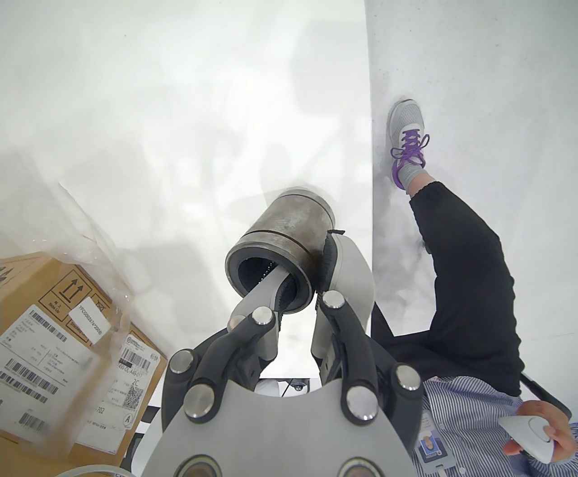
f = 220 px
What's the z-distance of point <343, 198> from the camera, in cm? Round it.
17 centimetres
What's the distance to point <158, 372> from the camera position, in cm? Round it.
31 centimetres
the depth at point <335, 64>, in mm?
124 millimetres
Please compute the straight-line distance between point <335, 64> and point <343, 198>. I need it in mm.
87 millimetres
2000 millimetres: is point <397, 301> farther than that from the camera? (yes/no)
no
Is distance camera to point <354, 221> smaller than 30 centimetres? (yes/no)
yes
